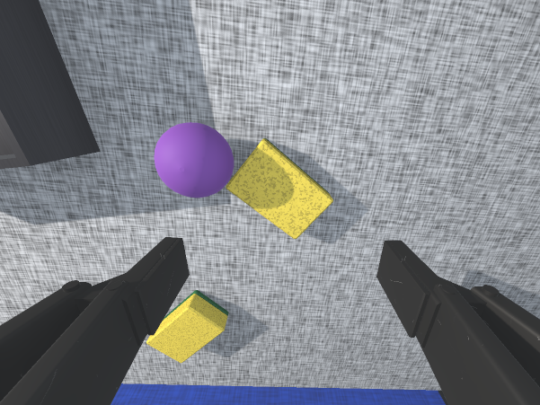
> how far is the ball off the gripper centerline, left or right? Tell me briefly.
Roughly 7 cm left.
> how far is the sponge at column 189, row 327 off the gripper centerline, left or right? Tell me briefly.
Roughly 12 cm left.
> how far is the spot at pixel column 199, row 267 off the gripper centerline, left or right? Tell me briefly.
Roughly 11 cm left.
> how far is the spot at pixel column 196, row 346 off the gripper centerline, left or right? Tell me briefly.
Roughly 12 cm left.
